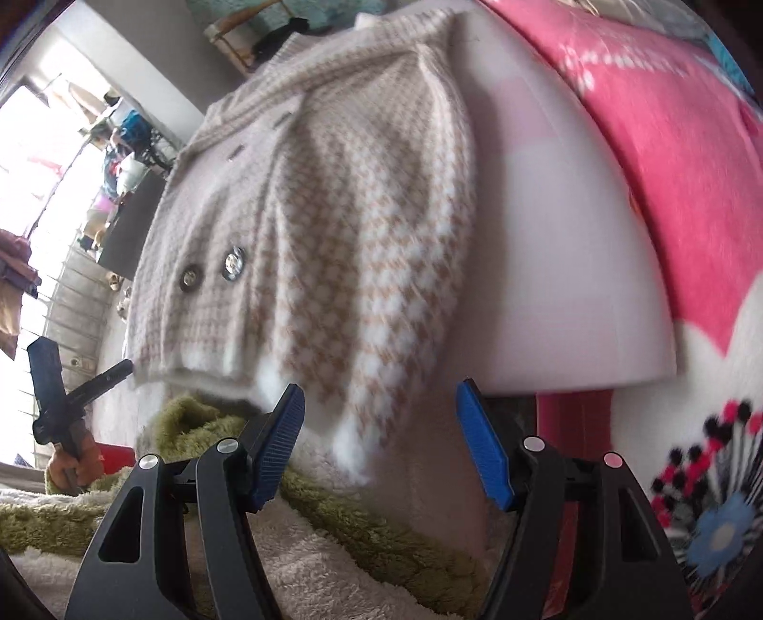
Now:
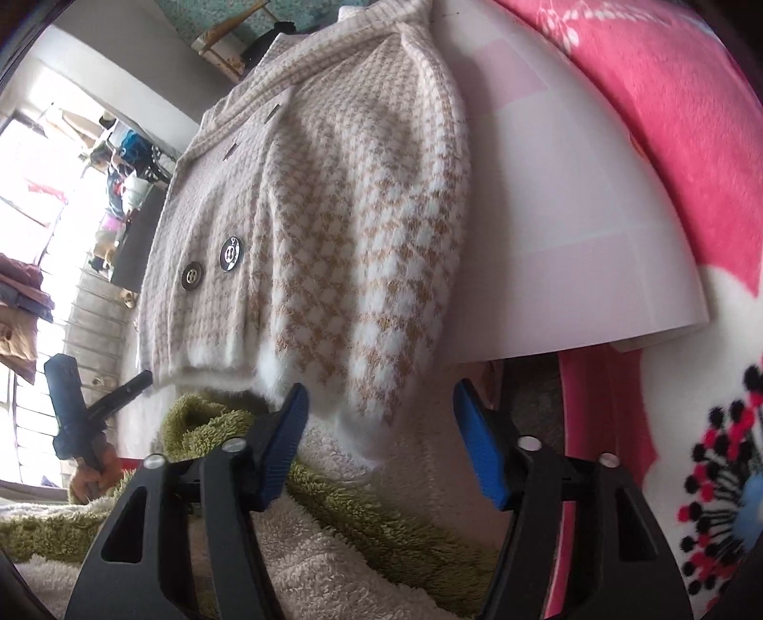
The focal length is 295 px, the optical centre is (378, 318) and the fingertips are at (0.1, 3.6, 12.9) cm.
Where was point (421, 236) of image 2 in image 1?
[425, 279]
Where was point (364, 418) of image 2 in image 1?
[362, 441]
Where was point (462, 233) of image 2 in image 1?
[462, 278]
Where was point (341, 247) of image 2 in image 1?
[345, 274]
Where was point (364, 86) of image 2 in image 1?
[378, 106]
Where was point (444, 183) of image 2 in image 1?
[450, 228]
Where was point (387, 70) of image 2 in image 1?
[402, 92]
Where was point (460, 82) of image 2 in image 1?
[475, 120]
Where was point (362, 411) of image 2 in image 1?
[361, 434]
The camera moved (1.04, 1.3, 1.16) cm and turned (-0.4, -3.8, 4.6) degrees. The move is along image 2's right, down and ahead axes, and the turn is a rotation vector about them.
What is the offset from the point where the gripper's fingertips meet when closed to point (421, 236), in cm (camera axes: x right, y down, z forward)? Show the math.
In image 1: (425, 279)
Lens distortion: small
Corrected for the turn = (425, 279) rotated by (0.4, 3.8, -4.6) degrees = (442, 272)
Parallax in y = 272 - 236 = 36 px
Pixels from centre = 272 - 318 = -46 px
Depth = (focal length × move down - pixels from centre × move ahead) / parallax = (295 × 1.3 - (-46) × 1.16) / 36 = (383.5 - (-53.36)) / 36 = 436.86 / 36 = 12.1 cm
Right of the camera = (x - centre x) × depth / focal length = (421 - 378) × 12.1 / 295 = 1.8 cm
Down from the camera = (y - centre y) × depth / focal length = (236 - 318) × 12.1 / 295 = -3.4 cm
From the fingertips = (right, down, depth) - fingertips = (1.8, -3.4, 12.1) - (0.1, 3.6, 12.9) = (1.7, -7.0, -0.8) cm
If I closed now, would that point be between the fingertips? no
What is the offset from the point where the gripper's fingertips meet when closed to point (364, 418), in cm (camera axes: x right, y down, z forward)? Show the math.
In image 1: (362, 441)
Lens distortion: small
Corrected for the turn = (362, 441) rotated by (0.4, 3.8, -4.6) degrees = (391, 439)
Parallax in x = 391 - 364 = 27 px
Pixels from centre = 391 - 378 = 13 px
Depth = (focal length × move right - pixels from centre × move ahead) / parallax = (295 × 1.04 - 13 × 1.16) / 27 = (306.8 - 15.08) / 27 = 291.72 / 27 = 10.8 cm
Right of the camera ≈ -0.5 cm
Down from the camera ≈ 3.9 cm
From the fingertips = (right, down, depth) - fingertips = (-0.5, 3.9, 10.8) - (0.1, 3.6, 12.9) = (-0.6, 0.3, -2.1) cm
If I closed now, would that point be between the fingertips? yes
